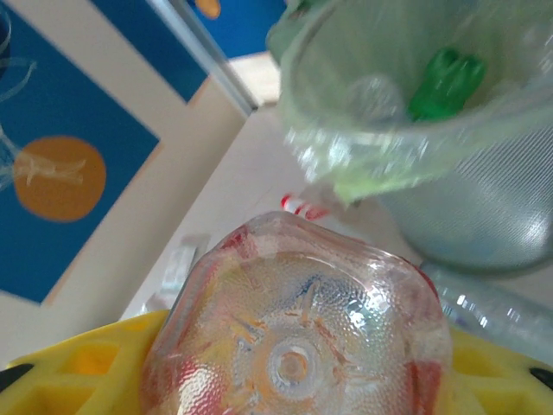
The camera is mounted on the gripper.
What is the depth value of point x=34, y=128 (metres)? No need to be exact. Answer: 0.59 metres
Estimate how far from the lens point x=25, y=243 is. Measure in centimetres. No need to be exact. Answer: 61 centimetres
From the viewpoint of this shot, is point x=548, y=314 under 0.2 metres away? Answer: no
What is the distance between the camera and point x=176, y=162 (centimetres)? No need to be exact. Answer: 81 centimetres
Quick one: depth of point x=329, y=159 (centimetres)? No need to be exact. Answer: 25 centimetres
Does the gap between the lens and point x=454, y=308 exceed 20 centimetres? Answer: yes
